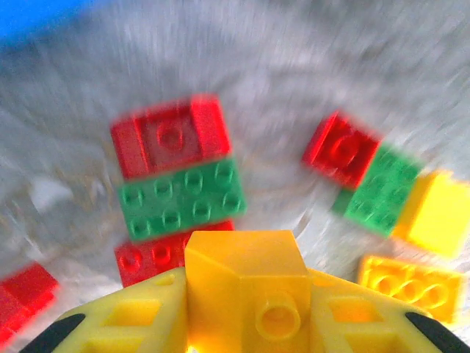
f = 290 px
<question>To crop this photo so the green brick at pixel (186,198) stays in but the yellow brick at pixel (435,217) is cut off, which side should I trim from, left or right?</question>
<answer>right</answer>
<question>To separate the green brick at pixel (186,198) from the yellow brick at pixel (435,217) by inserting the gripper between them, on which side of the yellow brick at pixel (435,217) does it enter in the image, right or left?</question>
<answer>left</answer>
